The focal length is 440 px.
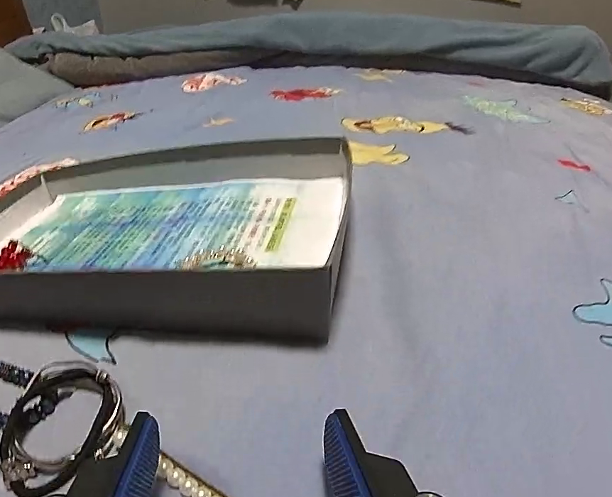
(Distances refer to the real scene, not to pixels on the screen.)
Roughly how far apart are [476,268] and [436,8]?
2246 mm

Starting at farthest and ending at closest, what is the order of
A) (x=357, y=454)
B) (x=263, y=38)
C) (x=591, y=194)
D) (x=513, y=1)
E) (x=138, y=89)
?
1. (x=513, y=1)
2. (x=263, y=38)
3. (x=138, y=89)
4. (x=591, y=194)
5. (x=357, y=454)

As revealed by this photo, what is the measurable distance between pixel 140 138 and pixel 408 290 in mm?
482

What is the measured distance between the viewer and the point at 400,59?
103.7 centimetres

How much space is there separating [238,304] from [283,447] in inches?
2.52

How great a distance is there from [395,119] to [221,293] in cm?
44.2

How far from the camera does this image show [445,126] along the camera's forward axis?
1.687ft

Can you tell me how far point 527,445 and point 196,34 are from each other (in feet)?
4.123

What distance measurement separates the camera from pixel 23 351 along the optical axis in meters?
0.183

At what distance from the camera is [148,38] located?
1.139 m

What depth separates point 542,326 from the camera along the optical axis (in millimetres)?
180

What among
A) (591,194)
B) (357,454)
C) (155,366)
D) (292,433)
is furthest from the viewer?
(591,194)

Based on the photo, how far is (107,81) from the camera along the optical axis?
114.3cm

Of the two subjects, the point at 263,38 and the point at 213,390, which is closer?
the point at 213,390

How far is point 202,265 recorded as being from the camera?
9.65 inches

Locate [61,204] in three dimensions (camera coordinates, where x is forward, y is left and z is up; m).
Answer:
(0.368, 0.228, 0.049)

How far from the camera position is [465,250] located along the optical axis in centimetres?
24.0

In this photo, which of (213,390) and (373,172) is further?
(373,172)

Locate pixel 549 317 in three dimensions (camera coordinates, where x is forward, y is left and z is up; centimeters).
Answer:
(18.5, -11.8, -2.8)

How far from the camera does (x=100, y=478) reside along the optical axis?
0.077 meters

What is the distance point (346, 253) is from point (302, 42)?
1.002m

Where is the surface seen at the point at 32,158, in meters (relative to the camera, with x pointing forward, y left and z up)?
(0.548, 0.395, 0.149)

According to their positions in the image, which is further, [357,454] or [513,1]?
[513,1]
